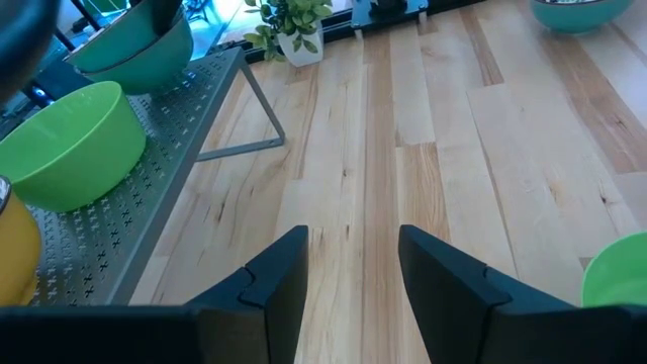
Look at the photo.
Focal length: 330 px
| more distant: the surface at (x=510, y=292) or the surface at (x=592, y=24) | The surface at (x=592, y=24). |
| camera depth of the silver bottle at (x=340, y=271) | Not found. |
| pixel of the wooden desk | (x=456, y=152) |
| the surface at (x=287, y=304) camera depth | 7.5 centimeters. |
